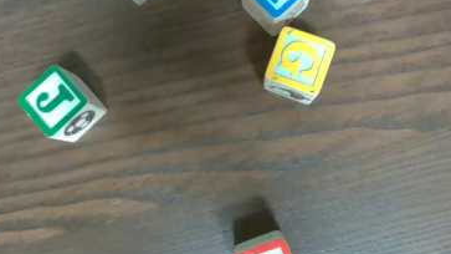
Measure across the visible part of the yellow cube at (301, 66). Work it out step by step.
Physical span ≈ 2.9 cm
Opposite edges: (273, 56), (325, 75)
Apparent span = sqrt((325 - 273)^2 + (75 - 56)^2) = 55 px
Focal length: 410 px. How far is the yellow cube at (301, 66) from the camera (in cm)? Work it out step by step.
Depth = focal length * physical span / apparent span = 410 * 2.9 / 55 = 21.6 cm
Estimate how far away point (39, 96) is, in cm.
21.9
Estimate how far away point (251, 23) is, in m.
0.245
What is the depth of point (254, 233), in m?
0.240
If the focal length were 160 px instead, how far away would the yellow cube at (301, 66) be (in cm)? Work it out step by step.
Depth = focal length * physical span / apparent span = 160 * 2.9 / 55 = 8.4 cm
